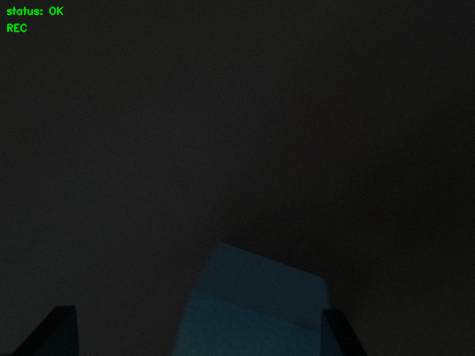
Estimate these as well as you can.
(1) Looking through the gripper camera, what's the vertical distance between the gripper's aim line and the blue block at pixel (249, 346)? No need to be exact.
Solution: Down by 1 centimetre
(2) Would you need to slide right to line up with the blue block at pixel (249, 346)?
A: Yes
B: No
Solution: A: Yes
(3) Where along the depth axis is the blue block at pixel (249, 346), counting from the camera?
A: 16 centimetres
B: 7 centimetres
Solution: A: 16 centimetres
